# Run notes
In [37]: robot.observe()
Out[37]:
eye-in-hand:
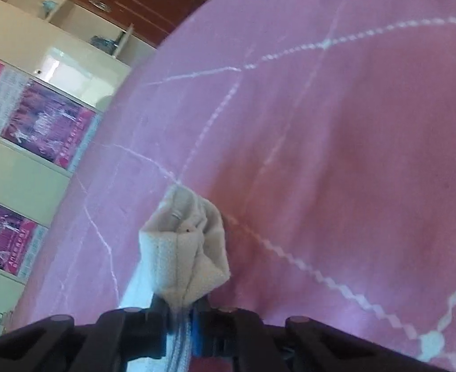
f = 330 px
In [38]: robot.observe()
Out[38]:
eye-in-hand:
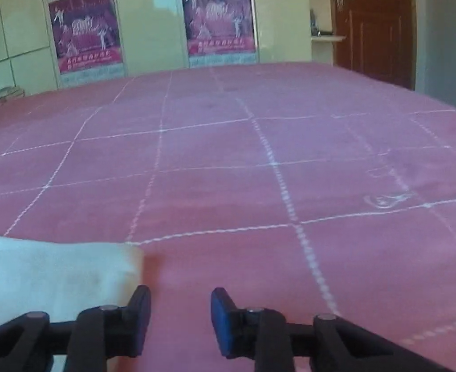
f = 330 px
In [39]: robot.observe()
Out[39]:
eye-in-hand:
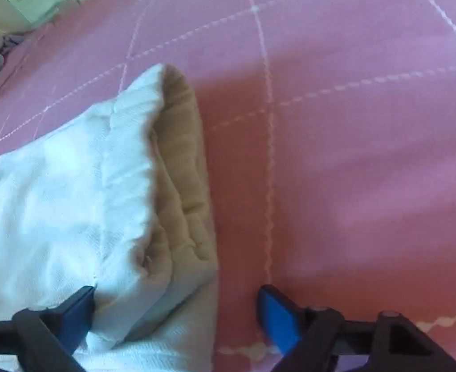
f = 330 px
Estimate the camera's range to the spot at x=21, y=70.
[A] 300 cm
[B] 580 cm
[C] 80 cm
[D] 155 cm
C

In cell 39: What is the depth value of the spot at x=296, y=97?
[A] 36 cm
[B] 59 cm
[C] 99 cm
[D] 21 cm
D

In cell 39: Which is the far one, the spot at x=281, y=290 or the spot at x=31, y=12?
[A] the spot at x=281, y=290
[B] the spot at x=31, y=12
B

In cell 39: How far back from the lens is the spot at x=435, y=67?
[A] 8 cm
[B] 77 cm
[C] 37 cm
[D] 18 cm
D

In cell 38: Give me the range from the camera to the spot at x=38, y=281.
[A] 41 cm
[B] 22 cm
B

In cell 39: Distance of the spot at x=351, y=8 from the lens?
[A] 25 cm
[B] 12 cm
A

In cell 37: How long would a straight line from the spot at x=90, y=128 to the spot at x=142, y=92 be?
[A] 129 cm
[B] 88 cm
A

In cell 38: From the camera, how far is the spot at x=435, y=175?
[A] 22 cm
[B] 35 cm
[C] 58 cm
B

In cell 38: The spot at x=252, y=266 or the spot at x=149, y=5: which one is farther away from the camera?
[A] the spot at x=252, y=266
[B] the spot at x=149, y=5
B

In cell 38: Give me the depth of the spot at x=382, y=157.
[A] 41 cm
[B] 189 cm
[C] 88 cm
A

